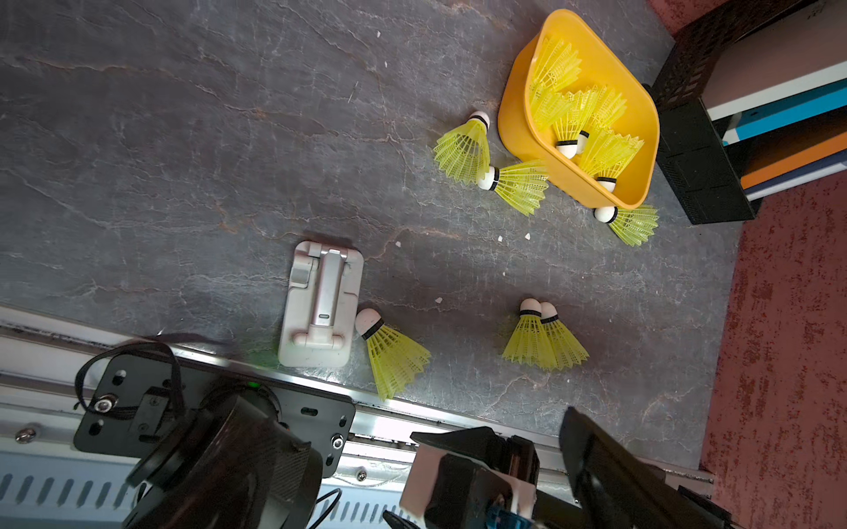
The white stand — real length?
a. 10.9 cm b. 5.2 cm c. 22.9 cm
Answer: a
The white stand: how wide?
a. 1.1 cm b. 2.0 cm c. 6.6 cm d. 3.6 cm
Answer: c
depth from camera for the white stand
a. 27.1 cm b. 14.1 cm
Answer: a
